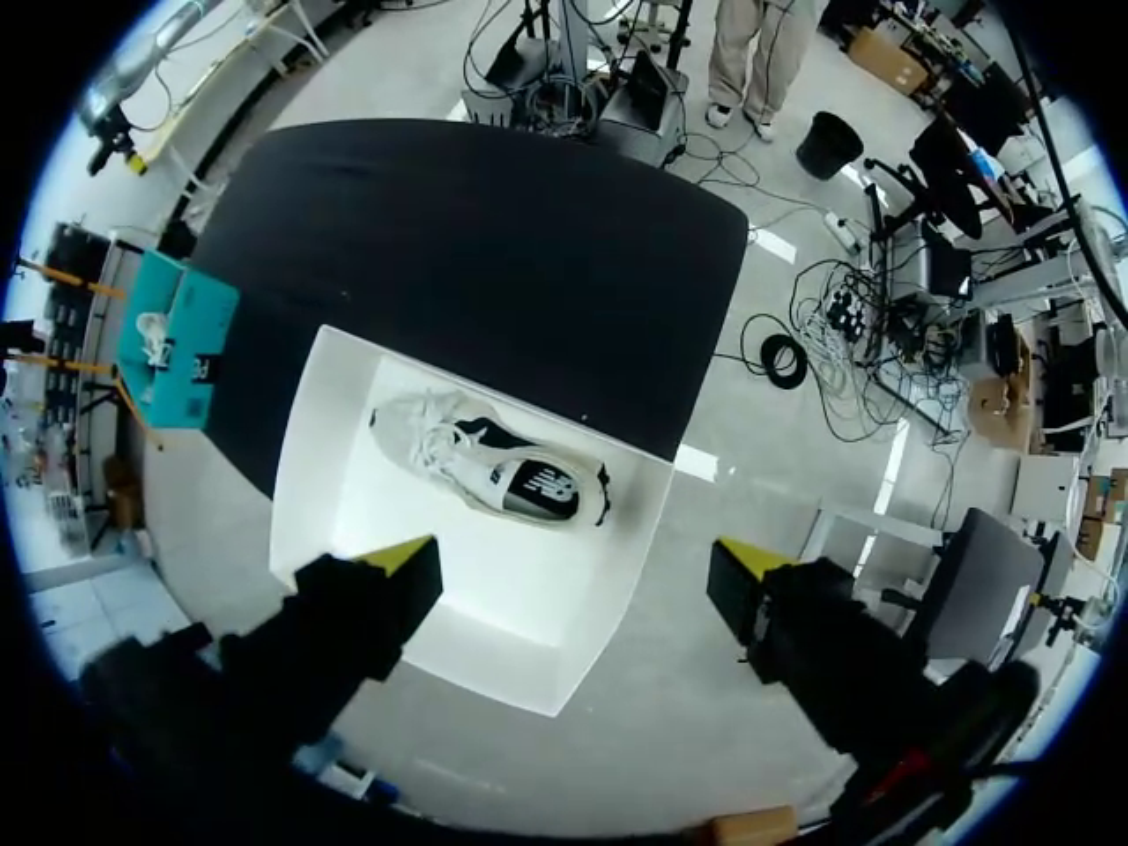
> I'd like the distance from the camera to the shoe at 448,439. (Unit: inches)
Approximately 14.7 inches
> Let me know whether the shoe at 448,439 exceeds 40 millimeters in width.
Yes
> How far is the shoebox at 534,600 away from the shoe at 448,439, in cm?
Approximately 24.1 centimeters
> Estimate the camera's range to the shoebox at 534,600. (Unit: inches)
Approximately 17.4 inches
